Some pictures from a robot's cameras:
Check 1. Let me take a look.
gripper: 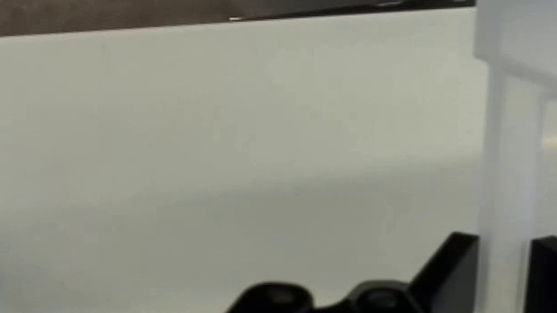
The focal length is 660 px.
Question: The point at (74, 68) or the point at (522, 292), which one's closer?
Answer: the point at (522, 292)

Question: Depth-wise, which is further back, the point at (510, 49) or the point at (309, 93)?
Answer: the point at (309, 93)

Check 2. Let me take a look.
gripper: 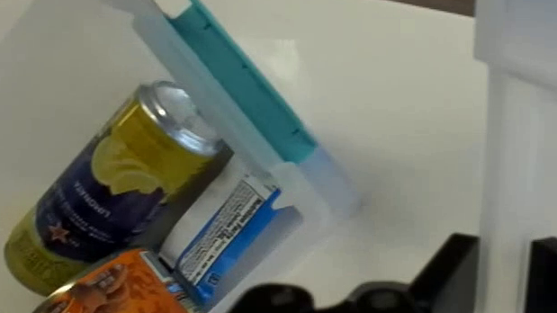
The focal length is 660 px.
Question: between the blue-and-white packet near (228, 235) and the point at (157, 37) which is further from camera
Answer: the blue-and-white packet near (228, 235)

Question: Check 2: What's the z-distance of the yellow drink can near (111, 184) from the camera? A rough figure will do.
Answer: 38 cm

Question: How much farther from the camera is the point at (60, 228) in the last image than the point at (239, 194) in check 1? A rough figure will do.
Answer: 7 cm

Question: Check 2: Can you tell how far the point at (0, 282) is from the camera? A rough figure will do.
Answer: 46 cm

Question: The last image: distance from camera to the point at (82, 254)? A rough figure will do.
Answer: 40 cm

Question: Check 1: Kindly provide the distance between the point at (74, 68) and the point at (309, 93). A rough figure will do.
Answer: 11 cm

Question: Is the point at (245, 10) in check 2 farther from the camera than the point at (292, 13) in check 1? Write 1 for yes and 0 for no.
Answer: 0

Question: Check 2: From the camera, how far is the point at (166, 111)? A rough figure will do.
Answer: 38 cm

